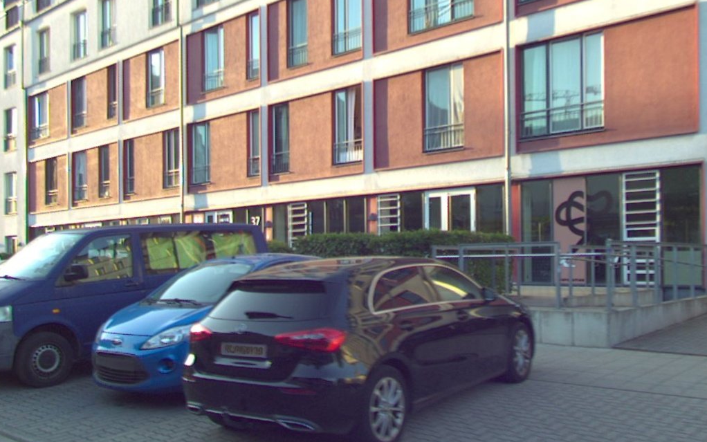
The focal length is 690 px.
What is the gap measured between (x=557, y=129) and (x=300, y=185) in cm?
912

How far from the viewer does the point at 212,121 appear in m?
26.8

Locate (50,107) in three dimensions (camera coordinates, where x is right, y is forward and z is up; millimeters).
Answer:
(-15699, 35775, 5708)

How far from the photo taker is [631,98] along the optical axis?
16379 millimetres

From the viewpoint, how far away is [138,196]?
30.1 metres

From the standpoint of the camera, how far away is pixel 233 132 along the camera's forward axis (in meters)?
25.9

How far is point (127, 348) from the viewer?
267 inches

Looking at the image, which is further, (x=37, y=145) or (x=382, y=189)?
(x=37, y=145)

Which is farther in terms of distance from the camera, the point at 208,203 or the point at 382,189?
the point at 208,203

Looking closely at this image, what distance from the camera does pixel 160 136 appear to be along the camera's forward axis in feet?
95.8

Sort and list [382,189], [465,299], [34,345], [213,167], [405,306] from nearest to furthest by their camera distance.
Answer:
[405,306]
[465,299]
[34,345]
[382,189]
[213,167]

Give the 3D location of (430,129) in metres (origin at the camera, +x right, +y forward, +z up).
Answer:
(2.25, 20.24, 2.57)

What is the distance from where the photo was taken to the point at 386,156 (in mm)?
21076

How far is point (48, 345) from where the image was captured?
8201mm

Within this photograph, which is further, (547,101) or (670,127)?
(547,101)

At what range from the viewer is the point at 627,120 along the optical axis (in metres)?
16.4

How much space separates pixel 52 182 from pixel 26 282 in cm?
3039

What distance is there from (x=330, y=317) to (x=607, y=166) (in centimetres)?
1333

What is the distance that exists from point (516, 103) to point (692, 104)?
13.9 feet

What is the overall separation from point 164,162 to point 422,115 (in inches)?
524

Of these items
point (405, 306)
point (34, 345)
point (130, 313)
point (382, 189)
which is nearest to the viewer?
point (405, 306)

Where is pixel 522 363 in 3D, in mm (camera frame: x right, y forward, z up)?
(1783, 7265, -1463)

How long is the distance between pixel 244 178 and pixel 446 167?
345 inches
